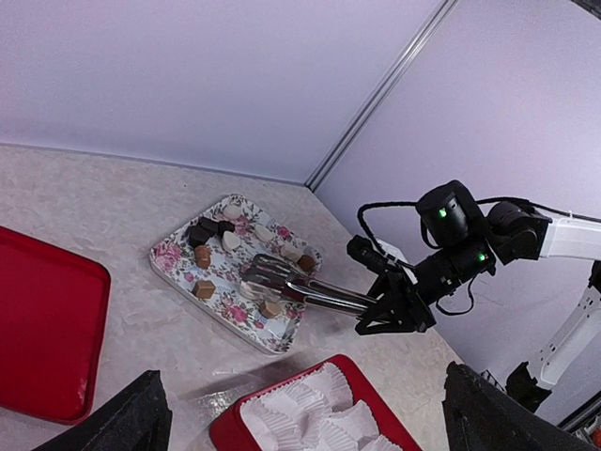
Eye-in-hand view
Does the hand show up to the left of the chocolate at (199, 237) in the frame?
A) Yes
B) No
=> B
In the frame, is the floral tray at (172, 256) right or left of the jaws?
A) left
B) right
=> A
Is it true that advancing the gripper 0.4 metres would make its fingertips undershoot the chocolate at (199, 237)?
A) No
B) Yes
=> A
